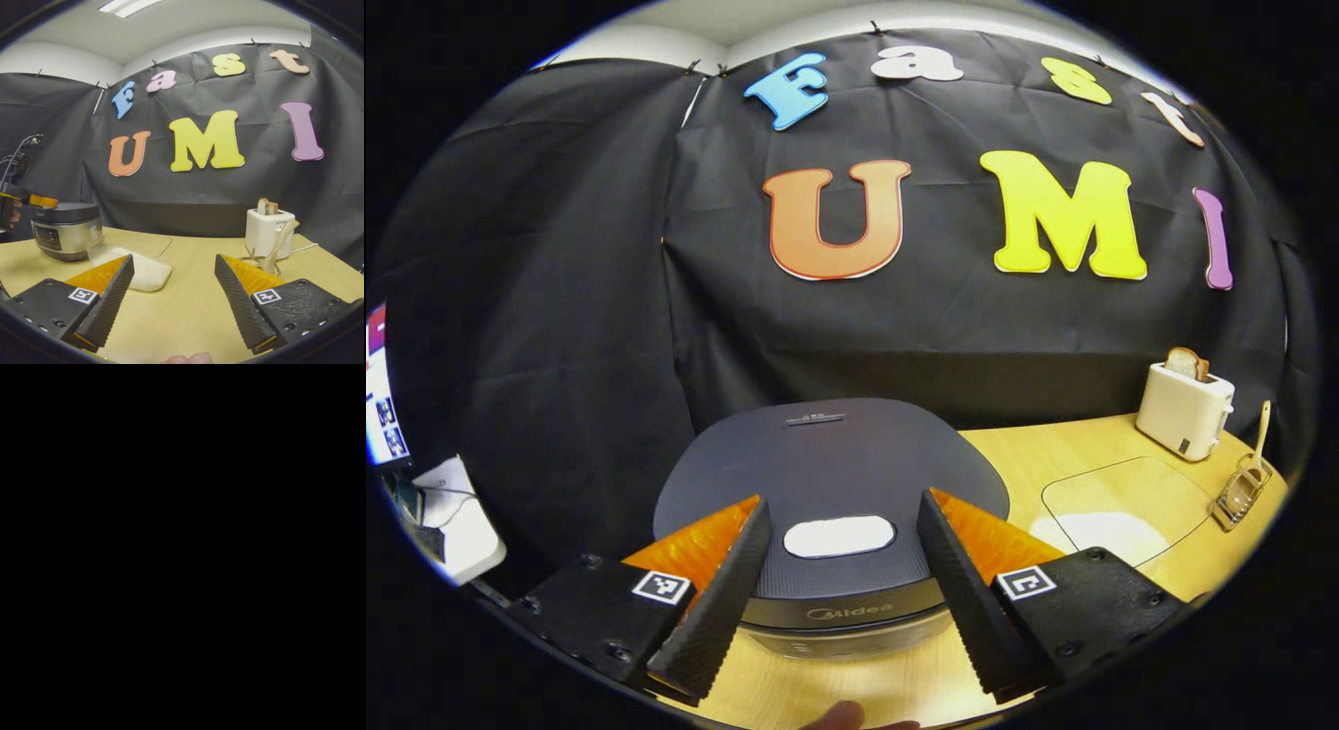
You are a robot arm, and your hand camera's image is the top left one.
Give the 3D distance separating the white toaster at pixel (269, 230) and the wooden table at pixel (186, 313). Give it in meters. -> Roughly 0.365 meters in a straight line.
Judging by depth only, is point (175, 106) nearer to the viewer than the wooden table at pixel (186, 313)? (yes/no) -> no
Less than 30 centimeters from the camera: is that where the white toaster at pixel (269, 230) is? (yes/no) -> no
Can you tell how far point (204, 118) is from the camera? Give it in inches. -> Around 32.3 inches.
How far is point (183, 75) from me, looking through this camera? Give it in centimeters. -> Maybe 91.3 centimeters.
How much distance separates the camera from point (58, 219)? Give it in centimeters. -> It's about 38.5 centimeters away.
